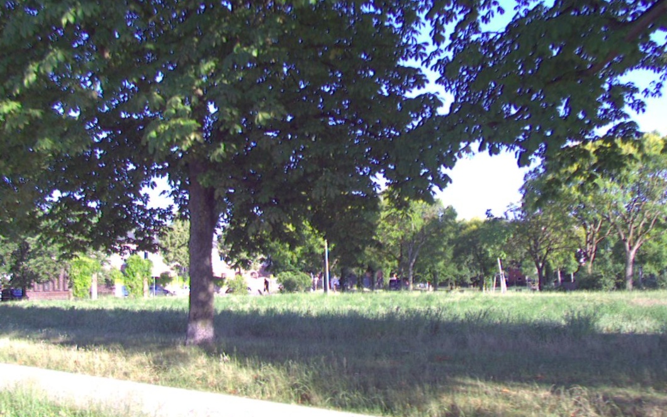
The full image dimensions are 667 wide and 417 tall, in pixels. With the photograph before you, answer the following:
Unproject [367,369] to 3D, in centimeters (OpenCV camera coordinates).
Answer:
(46, 219, 865)

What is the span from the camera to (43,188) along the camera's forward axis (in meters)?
13.2

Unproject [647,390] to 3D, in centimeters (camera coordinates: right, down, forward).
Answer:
(325, 184, 660)

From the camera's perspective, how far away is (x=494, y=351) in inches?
431

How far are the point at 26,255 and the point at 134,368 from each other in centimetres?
6706

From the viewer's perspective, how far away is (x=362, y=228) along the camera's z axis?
11.6 metres

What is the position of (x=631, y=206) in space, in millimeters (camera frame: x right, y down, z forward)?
(17558, -11, 38575)

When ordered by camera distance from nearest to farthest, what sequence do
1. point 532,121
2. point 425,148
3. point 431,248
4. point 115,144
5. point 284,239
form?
point 532,121 < point 425,148 < point 115,144 < point 284,239 < point 431,248

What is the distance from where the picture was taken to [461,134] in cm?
934

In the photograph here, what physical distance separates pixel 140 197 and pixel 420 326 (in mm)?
7194

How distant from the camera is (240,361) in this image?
1005cm

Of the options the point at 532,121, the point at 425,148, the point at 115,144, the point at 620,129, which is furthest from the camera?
the point at 115,144

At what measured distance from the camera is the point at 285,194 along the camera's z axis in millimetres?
13180

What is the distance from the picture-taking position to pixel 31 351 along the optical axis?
12.7m

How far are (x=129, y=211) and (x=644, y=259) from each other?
49766 mm

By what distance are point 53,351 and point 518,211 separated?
127 ft

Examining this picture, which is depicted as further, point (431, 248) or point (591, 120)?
point (431, 248)

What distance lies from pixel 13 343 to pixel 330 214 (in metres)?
8.90

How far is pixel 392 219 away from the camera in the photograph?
15199 millimetres

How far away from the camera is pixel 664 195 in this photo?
40.6 meters

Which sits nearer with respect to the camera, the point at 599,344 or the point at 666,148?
the point at 599,344

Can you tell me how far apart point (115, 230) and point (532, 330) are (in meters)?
9.79

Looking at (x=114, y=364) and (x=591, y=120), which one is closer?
(x=591, y=120)
